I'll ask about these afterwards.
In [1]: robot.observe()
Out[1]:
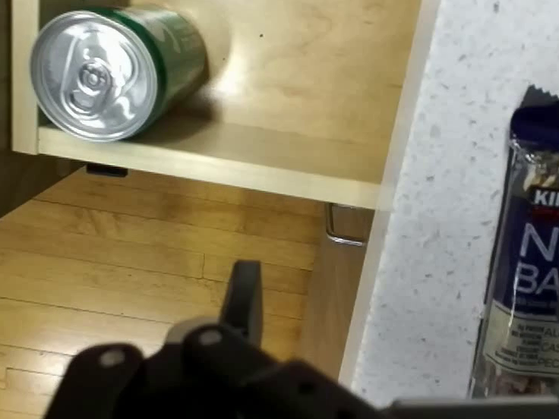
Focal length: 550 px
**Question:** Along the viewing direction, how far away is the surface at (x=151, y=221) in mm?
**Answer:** 1128 mm

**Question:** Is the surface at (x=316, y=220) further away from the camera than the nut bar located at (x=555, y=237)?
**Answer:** yes

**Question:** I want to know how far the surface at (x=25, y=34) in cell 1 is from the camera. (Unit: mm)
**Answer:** 247 mm

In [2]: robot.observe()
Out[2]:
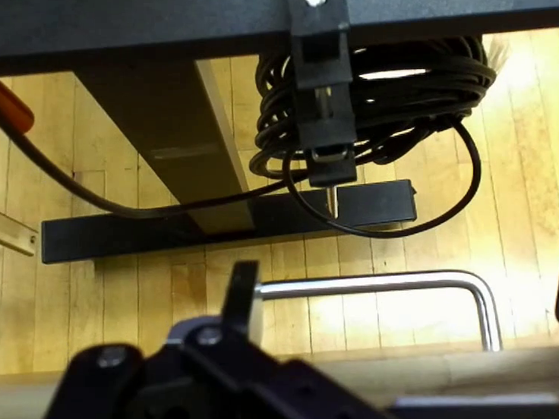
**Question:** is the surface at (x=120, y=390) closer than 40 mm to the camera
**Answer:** no

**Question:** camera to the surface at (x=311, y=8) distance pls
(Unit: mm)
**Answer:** 148 mm

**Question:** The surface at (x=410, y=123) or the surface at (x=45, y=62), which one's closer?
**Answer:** the surface at (x=45, y=62)

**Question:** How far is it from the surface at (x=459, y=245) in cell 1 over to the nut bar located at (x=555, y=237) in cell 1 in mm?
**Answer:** 33 mm

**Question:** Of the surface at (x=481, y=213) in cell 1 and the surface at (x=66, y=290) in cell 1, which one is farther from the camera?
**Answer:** the surface at (x=66, y=290) in cell 1

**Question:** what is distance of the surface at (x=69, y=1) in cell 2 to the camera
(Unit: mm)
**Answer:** 203 mm

